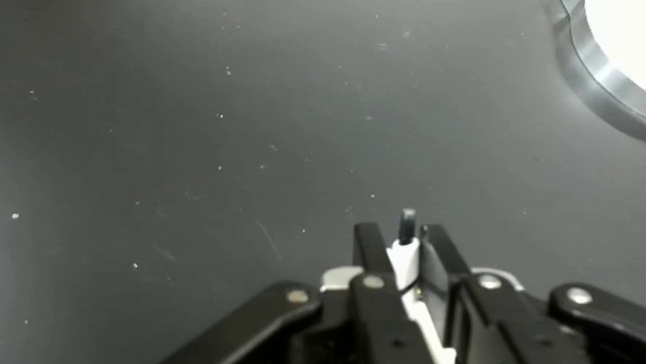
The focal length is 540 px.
**Please report the distance between the lens and the pen located at (407, 260).**
0.168 metres from the camera.

**Range to the spot at pixel (129, 172)?**
About 0.273 metres from the camera.

**Is the spot at pixel (172, 157) further back in the scene than the spot at pixel (359, 357)?**
yes

**What's the distance from my viewpoint to the spot at pixel (255, 212)?**
0.281 metres.

**How far away from the viewer does the spot at pixel (310, 0) sit?**
Around 0.385 metres.

**Kindly provide the distance between the spot at pixel (23, 348) and the pen located at (407, 260).**
About 0.164 metres.

**Could you check which is nearer to the camera, the spot at pixel (365, 152) or the spot at pixel (23, 348)?**
The spot at pixel (23, 348), by the look of it.

